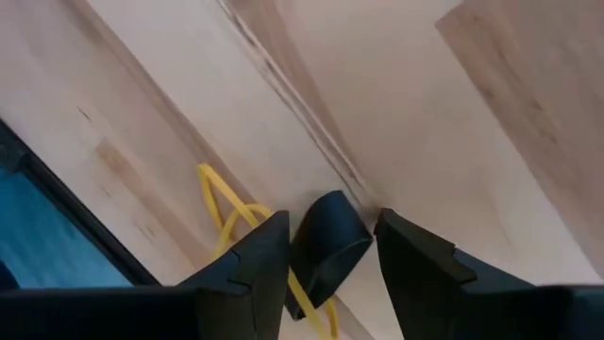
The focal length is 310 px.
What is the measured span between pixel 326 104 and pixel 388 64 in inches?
0.89

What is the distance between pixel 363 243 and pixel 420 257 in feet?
0.13

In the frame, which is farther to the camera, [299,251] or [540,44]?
[299,251]

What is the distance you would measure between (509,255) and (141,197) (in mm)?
157

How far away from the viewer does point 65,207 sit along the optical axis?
171mm

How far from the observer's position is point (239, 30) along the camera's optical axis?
0.325 feet

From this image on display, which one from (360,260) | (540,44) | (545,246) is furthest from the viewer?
(360,260)

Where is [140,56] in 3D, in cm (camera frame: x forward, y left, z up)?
(11.5, 6.3, 4.3)

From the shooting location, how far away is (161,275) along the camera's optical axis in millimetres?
170

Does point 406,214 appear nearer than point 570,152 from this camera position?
No

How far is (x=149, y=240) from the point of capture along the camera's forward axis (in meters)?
0.16

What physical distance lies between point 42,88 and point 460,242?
0.19 meters

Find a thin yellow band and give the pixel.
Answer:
(227, 212)

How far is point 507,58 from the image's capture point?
8.0 cm

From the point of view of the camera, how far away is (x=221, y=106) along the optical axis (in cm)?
11.3

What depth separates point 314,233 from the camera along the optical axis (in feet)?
0.36

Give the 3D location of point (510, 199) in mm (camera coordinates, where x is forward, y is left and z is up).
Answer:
(95, -63, -9)

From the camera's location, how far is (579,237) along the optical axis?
93 mm
